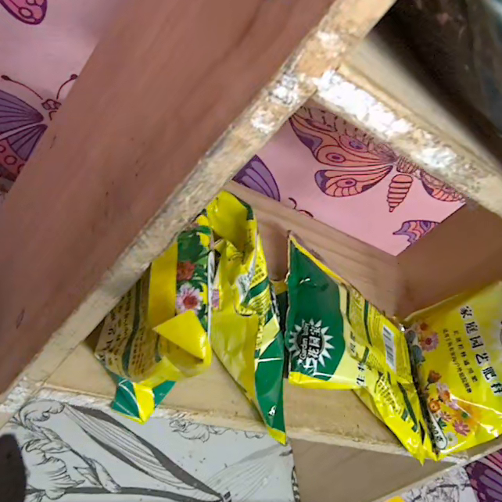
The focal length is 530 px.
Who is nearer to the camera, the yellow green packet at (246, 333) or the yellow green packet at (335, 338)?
the yellow green packet at (246, 333)
